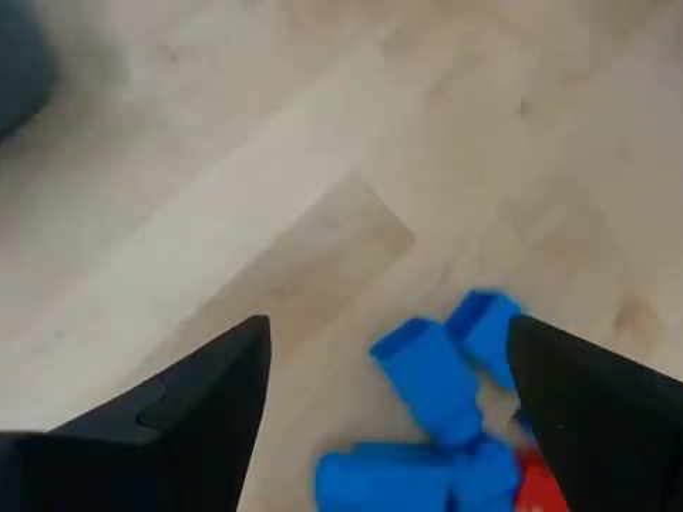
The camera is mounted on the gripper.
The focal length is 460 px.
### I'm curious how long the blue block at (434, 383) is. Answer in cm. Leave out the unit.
6.2

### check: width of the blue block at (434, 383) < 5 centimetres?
yep

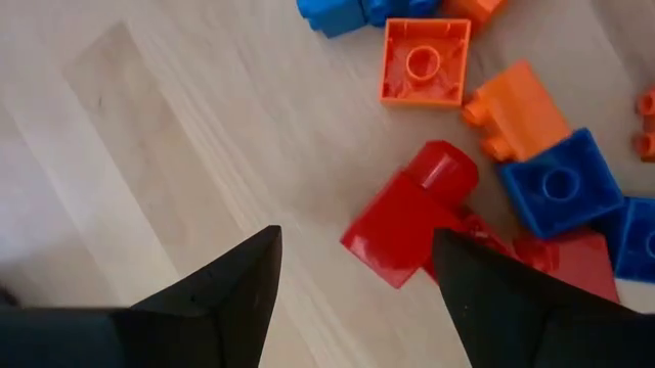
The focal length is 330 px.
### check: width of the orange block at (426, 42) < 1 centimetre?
nope

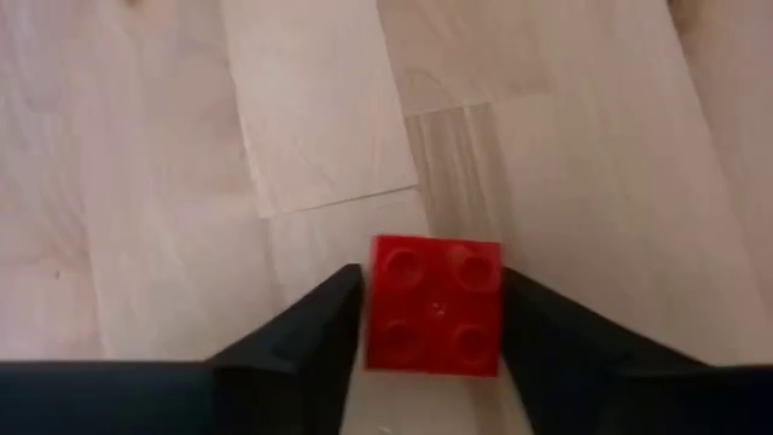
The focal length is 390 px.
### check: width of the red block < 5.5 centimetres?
yep

